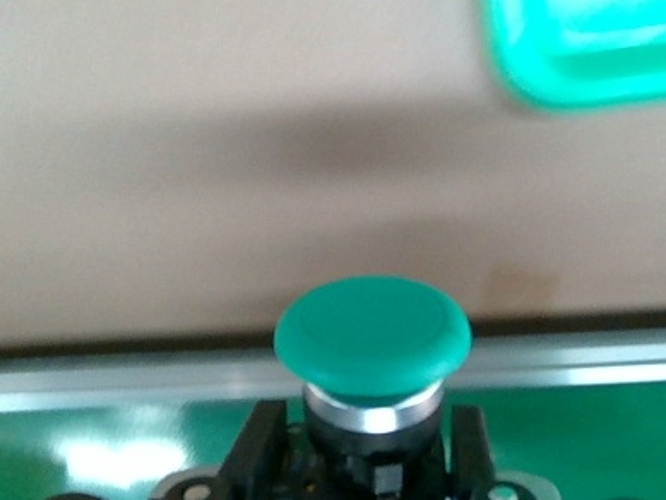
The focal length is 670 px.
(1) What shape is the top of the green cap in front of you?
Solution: Round, like a disc
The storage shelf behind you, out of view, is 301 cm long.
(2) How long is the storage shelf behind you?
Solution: The storage shelf behind you is 301 cm long.
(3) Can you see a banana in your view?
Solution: No, there is no banana in view.
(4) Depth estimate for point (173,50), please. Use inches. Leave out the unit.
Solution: 10.3
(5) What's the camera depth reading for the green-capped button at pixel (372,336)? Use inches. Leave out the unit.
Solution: 5.3
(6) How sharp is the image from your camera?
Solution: The image is somewhat blurry, with soft edges and little fine detail.
